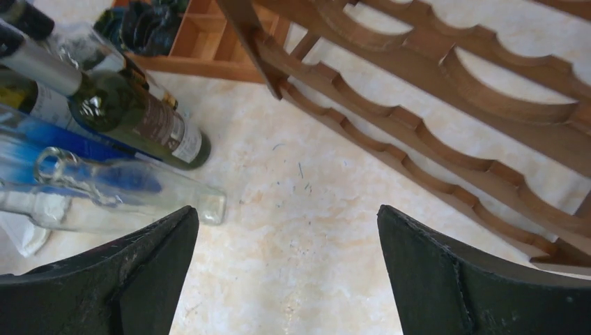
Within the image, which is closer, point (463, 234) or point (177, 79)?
point (463, 234)

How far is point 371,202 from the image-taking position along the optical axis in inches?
16.50

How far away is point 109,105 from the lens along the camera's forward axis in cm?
31.5

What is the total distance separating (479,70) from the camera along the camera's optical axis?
0.432 meters

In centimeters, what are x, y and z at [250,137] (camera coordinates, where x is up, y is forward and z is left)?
(5.1, 48.6, 7.3)

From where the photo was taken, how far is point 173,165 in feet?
1.478

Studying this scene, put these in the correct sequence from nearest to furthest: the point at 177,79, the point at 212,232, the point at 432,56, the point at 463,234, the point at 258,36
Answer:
the point at 432,56, the point at 258,36, the point at 463,234, the point at 212,232, the point at 177,79

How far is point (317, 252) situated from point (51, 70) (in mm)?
355

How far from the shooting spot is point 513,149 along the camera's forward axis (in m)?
0.397

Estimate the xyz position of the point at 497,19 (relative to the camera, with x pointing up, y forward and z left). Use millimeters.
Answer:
(225, 446, -302)

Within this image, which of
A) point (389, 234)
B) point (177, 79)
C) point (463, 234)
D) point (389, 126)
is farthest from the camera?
point (177, 79)

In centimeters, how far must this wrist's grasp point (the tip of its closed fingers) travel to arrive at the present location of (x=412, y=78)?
13.2

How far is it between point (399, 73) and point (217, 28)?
1.398 feet

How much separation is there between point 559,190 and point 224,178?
0.458m

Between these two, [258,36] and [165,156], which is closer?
[258,36]

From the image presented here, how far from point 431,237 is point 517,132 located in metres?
0.130

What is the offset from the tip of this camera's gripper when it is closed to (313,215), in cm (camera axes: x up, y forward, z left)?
(-4.5, 28.4, -2.9)

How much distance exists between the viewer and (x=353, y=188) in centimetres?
43.0

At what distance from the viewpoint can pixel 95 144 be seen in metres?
0.387

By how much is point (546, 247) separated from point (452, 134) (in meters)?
0.173

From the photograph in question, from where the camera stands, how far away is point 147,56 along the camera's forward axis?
1.659 feet

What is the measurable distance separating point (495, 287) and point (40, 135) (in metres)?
0.424

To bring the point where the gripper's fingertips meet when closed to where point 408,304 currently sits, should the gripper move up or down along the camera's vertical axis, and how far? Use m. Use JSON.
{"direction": "down", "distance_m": 0.030}

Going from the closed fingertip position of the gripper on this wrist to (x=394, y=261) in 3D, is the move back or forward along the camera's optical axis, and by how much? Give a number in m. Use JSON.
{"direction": "back", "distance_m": 0.025}

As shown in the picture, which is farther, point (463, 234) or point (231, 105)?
point (231, 105)

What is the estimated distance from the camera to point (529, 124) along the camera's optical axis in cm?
17.2

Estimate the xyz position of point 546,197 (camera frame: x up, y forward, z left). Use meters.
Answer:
(-0.036, 0.374, -0.316)
